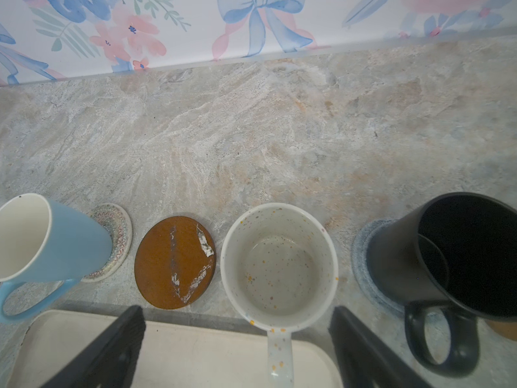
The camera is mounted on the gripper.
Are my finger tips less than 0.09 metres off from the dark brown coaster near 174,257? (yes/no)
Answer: no
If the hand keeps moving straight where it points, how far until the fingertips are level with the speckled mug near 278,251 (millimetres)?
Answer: Roughly 136 millimetres.
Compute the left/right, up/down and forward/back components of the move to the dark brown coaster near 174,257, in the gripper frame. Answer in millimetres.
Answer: It's 77 millimetres left, 108 millimetres down and 156 millimetres forward in the gripper's frame.
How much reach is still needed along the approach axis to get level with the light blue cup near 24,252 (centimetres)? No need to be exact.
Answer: Roughly 14 centimetres.
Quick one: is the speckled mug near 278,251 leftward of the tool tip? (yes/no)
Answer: no
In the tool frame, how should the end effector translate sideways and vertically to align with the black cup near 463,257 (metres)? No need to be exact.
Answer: The sideways and vertical offset from the gripper's axis to the black cup near 463,257 is 0.22 metres right and 0.06 metres down.
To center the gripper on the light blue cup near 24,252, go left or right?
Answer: Left, no doubt.
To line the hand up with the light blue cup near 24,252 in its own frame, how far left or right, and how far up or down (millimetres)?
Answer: Aligning the claw with the light blue cup near 24,252 in the gripper's own frame takes 245 millimetres left and 84 millimetres down.
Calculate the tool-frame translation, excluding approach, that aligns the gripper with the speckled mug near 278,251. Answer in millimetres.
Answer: The in-plane displacement from the gripper axis to the speckled mug near 278,251 amounts to 51 millimetres right and 83 millimetres down.
